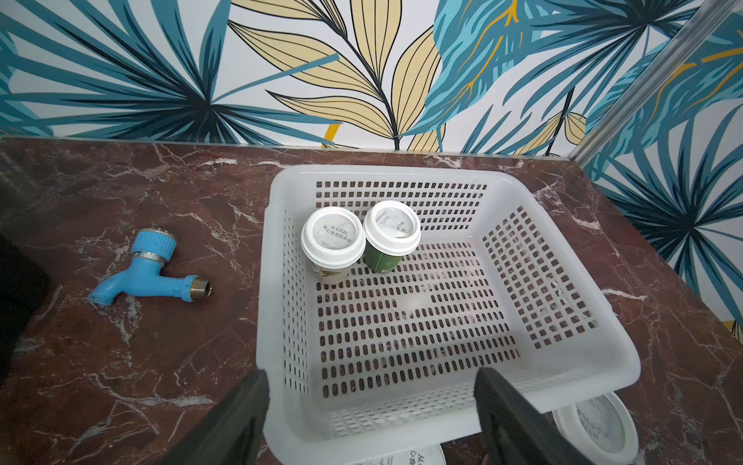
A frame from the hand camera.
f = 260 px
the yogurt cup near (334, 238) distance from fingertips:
21.1 centimeters.
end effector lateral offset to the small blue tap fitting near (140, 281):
24.5 centimeters left.
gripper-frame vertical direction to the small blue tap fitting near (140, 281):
Down.
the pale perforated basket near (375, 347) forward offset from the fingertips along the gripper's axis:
15.1 centimeters.
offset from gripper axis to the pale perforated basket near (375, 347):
0.6 centimeters right, 16.2 centimeters down.
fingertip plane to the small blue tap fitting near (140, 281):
16.3 centimeters.
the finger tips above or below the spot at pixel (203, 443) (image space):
Above.
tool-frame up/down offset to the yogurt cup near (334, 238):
5.3 centimeters down.
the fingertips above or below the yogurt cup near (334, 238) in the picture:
Below.
